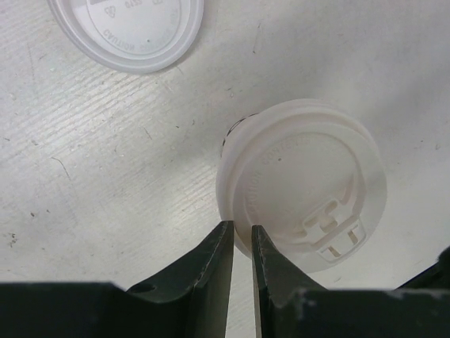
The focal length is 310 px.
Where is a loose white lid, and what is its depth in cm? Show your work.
Location: (127, 28)
Endpoints: (68, 36), (196, 36)
Apparent size = 196 − 68 = 128 px
Physical size ≈ 7.9 cm
Distance = focal length × physical size ÷ apparent size = 310 × 7.9 ÷ 128 = 19.1 cm
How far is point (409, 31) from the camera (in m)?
0.26
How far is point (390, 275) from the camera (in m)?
0.34
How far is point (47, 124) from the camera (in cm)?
22.2
